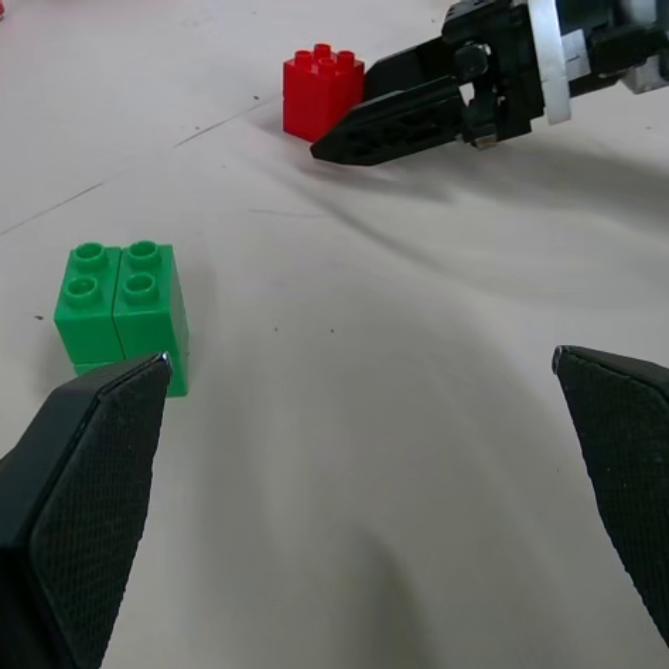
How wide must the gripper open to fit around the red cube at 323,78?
4.0 cm

